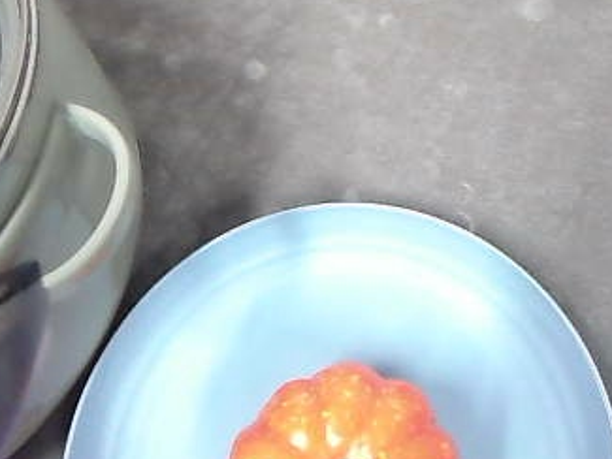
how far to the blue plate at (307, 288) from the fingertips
Roughly 0.229 metres.

